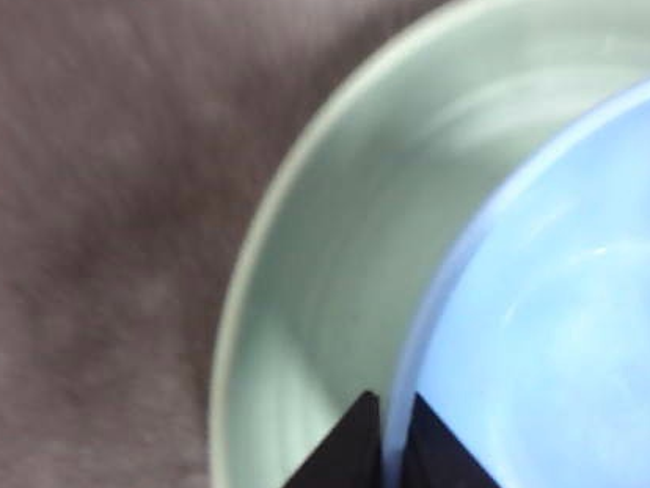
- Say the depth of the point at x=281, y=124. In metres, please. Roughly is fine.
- ~0.17m
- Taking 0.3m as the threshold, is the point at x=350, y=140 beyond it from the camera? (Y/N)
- N
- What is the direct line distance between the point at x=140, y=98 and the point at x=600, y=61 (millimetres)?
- ~113mm
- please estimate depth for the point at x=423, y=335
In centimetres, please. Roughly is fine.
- ~10cm
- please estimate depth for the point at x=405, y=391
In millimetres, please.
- ~99mm
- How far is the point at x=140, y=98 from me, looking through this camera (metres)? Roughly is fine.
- ~0.17m
